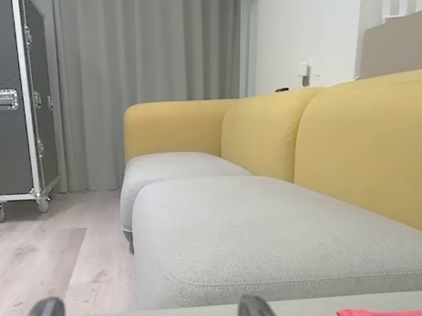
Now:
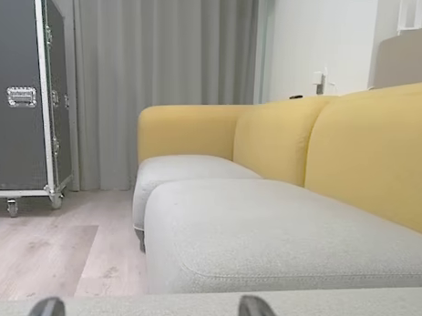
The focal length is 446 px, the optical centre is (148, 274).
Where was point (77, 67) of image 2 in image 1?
[59, 67]
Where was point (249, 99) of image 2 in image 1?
[235, 94]
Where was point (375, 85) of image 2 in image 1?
[361, 75]
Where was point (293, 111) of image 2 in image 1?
[279, 104]
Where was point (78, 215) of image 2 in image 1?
[66, 218]
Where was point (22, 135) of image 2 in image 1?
[5, 138]
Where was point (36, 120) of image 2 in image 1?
[18, 123]
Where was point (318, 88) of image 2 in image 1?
[304, 80]
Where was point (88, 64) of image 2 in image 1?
[71, 63]
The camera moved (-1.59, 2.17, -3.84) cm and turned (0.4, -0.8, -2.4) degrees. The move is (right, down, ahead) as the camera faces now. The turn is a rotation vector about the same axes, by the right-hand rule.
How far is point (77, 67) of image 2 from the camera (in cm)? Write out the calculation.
In image 1: (59, 67)
Lens distortion: small
With the camera's turn undone = (59, 67) rotated by (-0.4, 0.8, 2.4) degrees = (74, 68)
Parallax in x = 74 − 77 = -3 px, too small to triangulate
Estimated depth ≈ 348.7 cm
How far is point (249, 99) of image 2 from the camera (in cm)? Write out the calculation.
In image 1: (235, 94)
Lens distortion: small
With the camera's turn undone = (235, 94) rotated by (-0.4, 0.8, 2.4) degrees = (249, 101)
Parallax in y = 101 − 99 = 2 px, too small to triangulate
Estimated depth ≈ 362.7 cm
